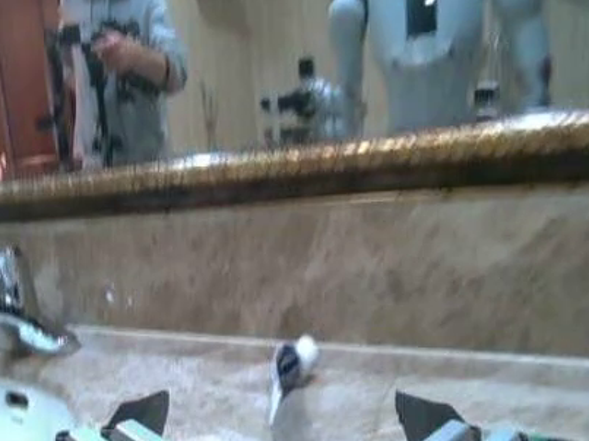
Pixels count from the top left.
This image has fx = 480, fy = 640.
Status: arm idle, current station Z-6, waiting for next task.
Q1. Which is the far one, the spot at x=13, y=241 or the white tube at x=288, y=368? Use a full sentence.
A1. Comparing the spot at x=13, y=241 with the white tube at x=288, y=368, the object at greater depth is the spot at x=13, y=241.

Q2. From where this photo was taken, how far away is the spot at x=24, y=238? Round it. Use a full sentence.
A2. The distance from the camera to the spot at x=24, y=238 comes out to 54 cm.

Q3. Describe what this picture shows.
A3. A small white and dark blue item sits on a beige stone counter near a shiny metal tap, below a gold-framed mirror that reflects a robot and a person.

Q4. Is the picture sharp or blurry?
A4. The picture is blurry, with soft edges and little fine detail.

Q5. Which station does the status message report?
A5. Station Z-6

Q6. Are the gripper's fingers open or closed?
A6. The gripper's fingers are open, with a wide gap between them.

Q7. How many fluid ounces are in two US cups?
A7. Two US cups contain 16 US fluid ounces.

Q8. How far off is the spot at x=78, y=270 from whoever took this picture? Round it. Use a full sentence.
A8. The spot at x=78, y=270 appears at a camera distance of 51 cm.

